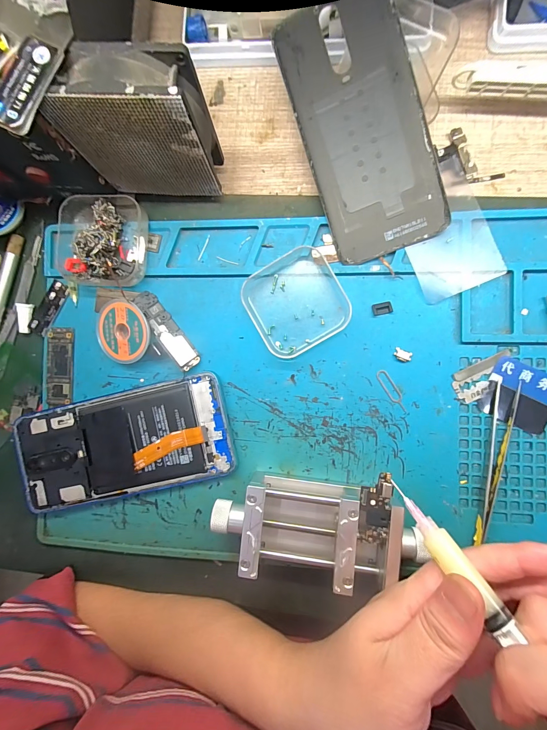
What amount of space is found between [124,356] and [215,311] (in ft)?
0.24

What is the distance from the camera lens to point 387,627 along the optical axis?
152 mm

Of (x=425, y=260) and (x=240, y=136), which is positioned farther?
(x=240, y=136)

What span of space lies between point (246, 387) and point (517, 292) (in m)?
0.20

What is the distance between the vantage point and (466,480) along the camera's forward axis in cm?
21.0

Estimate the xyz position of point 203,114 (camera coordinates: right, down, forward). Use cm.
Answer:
(-4.0, -14.3, 17.6)

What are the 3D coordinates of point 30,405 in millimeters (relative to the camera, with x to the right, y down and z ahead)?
(-191, 32, 244)

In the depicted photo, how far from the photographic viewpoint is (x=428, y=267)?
0.691ft

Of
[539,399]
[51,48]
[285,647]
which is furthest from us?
[539,399]

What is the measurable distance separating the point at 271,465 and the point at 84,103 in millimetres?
232

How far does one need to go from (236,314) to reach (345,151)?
0.430ft

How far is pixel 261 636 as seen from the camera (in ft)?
0.63

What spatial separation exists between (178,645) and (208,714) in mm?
40

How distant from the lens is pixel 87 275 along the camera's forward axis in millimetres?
231

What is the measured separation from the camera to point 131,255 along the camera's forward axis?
229mm

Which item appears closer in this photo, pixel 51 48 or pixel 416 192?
pixel 51 48

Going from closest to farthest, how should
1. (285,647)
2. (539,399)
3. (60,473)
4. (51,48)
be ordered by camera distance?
1. (51,48)
2. (285,647)
3. (539,399)
4. (60,473)

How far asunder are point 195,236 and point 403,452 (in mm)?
217

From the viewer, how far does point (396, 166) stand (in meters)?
0.20

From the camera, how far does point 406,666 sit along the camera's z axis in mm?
136

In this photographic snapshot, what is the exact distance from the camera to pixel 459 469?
8.31 inches

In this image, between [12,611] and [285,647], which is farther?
[12,611]

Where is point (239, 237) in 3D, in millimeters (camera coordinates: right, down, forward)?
(-25, -94, 228)
